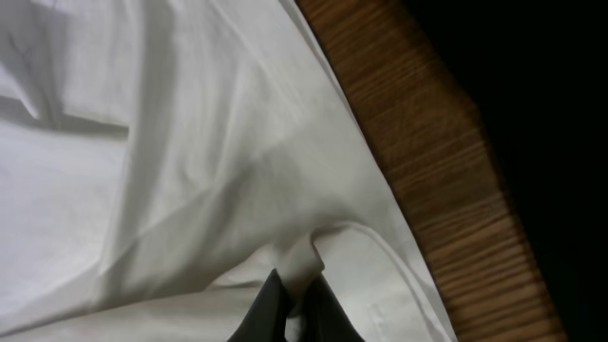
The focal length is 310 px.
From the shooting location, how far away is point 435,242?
0.15m

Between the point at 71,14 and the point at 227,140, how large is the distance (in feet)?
0.41

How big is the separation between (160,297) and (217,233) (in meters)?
0.07

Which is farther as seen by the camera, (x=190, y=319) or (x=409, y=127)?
(x=190, y=319)

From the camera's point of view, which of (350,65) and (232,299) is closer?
(350,65)

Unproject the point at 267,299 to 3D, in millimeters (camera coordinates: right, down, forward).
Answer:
(-8, 30, 71)

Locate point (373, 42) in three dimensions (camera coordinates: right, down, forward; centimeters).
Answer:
(3.3, -5.9, 14.0)

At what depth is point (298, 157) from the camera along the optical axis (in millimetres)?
158

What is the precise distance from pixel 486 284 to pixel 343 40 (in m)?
0.14

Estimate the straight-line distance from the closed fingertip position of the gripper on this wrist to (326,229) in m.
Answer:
0.07

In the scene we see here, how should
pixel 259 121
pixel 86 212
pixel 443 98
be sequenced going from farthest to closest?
pixel 86 212, pixel 259 121, pixel 443 98

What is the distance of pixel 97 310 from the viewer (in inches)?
8.65

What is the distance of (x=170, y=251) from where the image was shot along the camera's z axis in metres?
0.19

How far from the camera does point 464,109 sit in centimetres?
13.5

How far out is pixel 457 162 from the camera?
0.459ft

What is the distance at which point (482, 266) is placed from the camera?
14.5 cm

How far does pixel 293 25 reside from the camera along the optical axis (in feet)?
0.49

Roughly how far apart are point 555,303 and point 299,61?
0.16 m

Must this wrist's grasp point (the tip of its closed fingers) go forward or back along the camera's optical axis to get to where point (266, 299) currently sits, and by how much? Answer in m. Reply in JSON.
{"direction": "back", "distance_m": 0.024}

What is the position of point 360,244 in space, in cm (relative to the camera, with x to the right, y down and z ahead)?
(3.0, 3.8, 15.6)

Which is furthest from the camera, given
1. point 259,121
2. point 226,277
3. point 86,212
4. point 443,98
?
point 86,212

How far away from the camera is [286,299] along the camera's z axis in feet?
0.25

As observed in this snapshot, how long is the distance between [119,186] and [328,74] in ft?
0.48

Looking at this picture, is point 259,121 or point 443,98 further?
point 259,121

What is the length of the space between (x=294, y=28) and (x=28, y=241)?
245 millimetres

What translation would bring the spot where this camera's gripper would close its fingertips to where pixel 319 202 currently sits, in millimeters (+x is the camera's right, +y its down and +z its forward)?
(10, -18, 65)

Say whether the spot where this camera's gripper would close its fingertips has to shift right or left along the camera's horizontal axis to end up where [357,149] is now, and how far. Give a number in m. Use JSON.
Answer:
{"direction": "right", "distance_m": 0.028}
